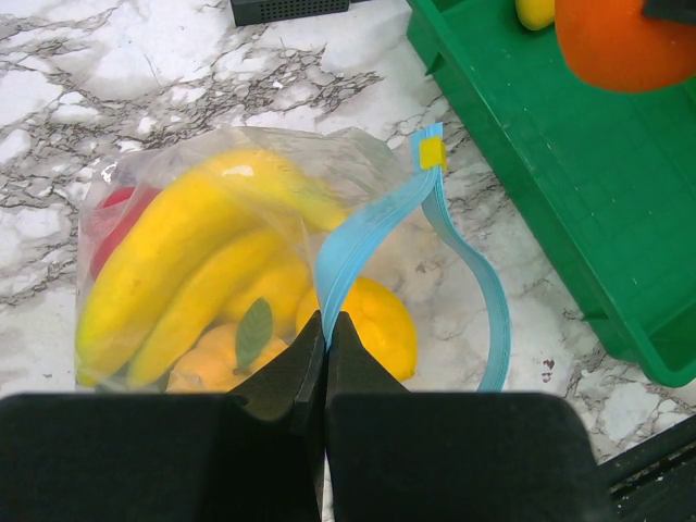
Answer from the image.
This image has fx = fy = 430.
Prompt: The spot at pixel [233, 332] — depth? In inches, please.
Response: 9.2 inches

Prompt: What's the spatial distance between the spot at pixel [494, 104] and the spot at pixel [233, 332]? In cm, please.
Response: 24.4 centimetres

